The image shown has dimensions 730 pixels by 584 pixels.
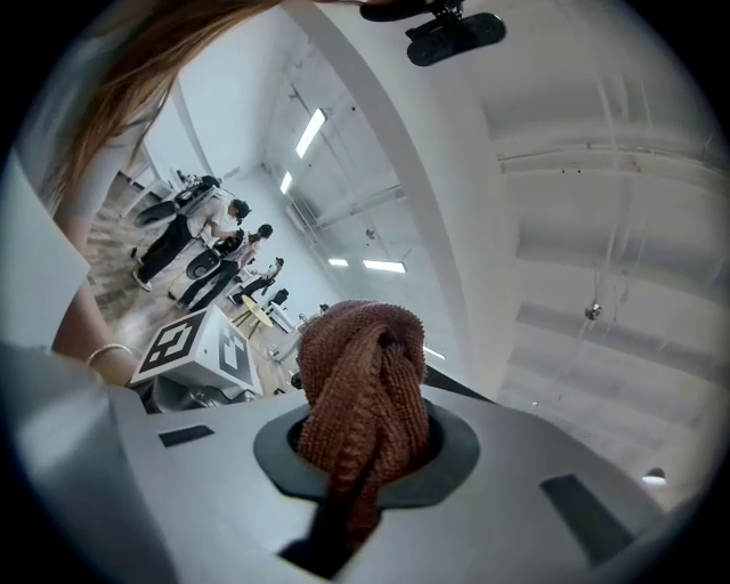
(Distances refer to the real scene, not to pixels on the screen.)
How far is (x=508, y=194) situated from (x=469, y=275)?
1.30 metres

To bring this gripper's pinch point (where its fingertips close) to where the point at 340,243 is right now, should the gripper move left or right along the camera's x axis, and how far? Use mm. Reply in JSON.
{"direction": "left", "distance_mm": 923}

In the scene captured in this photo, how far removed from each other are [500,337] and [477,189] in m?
2.43

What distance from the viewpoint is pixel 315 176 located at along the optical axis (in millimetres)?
3785

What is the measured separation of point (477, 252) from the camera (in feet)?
4.46

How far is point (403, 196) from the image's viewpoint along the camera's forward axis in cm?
268.1

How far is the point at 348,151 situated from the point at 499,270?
3.18 meters

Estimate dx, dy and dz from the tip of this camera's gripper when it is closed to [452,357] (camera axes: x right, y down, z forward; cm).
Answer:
(293.3, 223.2, 535.3)

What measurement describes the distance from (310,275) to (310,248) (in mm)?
1053

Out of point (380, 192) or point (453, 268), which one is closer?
point (453, 268)

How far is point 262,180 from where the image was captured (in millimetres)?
4737

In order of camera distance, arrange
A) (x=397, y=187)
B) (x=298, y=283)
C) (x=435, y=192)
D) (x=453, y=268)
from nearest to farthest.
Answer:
(x=435, y=192) → (x=453, y=268) → (x=397, y=187) → (x=298, y=283)

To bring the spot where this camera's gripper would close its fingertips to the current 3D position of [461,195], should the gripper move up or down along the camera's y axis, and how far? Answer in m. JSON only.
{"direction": "up", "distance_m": 0.772}

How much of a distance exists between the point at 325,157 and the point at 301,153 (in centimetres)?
52.6

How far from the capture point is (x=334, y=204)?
4142mm

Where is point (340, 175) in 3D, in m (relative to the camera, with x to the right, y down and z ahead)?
(-0.601, -2.514, 3.241)

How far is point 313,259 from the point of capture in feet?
20.96

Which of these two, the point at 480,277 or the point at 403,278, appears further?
the point at 403,278

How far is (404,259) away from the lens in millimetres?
3906

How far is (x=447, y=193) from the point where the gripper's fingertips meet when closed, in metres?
1.27

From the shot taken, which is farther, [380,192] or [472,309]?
[380,192]

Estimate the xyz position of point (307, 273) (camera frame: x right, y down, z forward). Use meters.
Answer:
(-2.352, -0.738, 6.374)

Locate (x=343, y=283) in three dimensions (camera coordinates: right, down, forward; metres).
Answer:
(-1.055, -0.381, 7.293)

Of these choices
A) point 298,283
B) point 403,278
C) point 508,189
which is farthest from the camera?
point 298,283

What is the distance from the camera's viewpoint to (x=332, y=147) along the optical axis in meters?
2.80

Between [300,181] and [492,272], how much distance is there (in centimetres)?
529.6

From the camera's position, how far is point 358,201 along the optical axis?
348.6 centimetres
